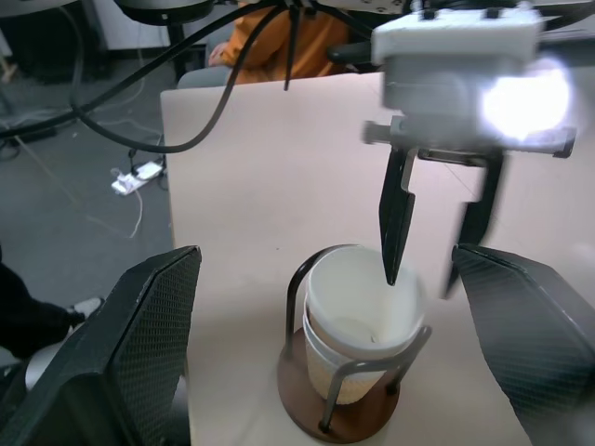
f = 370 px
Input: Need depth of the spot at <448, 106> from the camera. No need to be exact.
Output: 5 inches
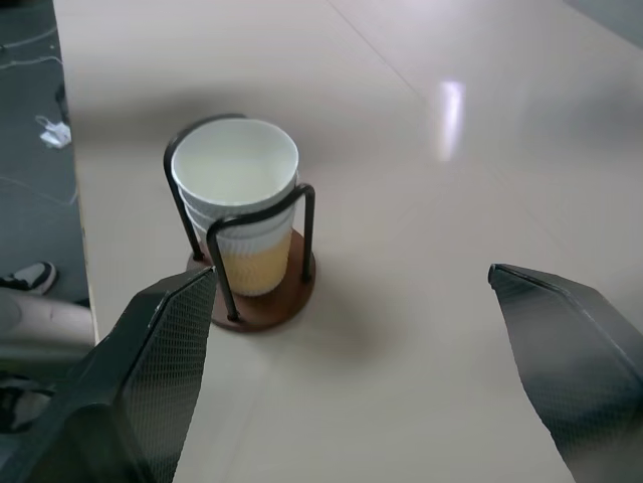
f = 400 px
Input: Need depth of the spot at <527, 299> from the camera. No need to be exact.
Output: 3 inches
